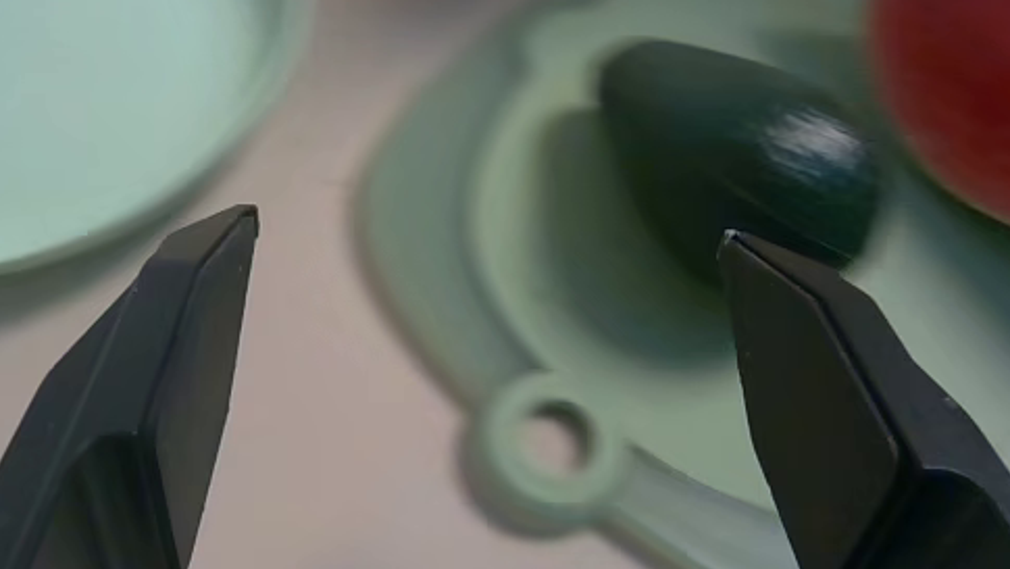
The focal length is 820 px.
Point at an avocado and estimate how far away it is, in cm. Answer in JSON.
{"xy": [723, 140], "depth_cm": 19.0}
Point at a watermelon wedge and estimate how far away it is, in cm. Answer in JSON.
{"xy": [977, 23], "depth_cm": 21.9}
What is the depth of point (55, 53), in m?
0.29
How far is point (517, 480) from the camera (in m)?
0.20
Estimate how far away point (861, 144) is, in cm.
19.0
